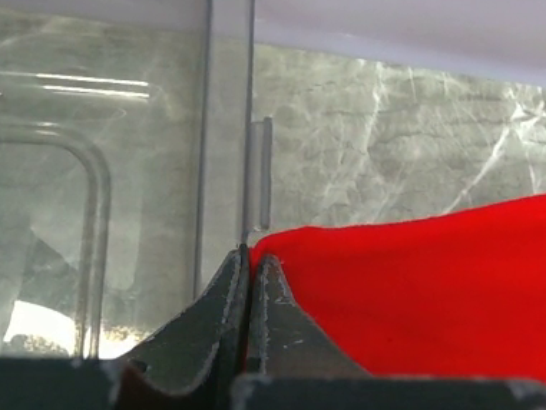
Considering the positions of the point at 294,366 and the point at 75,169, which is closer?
the point at 294,366

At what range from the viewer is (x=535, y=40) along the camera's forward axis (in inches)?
10.56

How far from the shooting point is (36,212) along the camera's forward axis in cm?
25.0

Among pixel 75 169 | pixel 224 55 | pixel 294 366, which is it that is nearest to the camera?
pixel 294 366

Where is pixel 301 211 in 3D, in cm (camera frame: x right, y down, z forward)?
(1.3, 0.3, 26.3)

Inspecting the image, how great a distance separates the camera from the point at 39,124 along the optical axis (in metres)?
0.260

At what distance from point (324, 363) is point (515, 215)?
20.8 cm

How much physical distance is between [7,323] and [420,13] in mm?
230

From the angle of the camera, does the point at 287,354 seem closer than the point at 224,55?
Yes

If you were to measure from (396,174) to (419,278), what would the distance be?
0.055 metres

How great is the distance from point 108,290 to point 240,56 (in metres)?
0.123

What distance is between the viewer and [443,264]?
247mm

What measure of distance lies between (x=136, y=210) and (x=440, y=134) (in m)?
0.153

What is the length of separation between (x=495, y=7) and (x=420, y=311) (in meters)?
0.139

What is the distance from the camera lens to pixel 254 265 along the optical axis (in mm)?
136

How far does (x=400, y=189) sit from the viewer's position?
271mm

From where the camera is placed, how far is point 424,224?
25.2 centimetres

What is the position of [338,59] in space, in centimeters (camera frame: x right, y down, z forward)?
(3.3, -7.4, 28.4)

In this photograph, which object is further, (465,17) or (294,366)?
(465,17)

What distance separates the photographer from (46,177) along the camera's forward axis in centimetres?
25.4

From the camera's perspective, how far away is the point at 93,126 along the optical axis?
0.262 meters

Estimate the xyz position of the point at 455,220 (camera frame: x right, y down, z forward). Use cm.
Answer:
(8.2, 0.7, 25.3)

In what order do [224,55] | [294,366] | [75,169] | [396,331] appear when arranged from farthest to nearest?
1. [75,169]
2. [396,331]
3. [224,55]
4. [294,366]
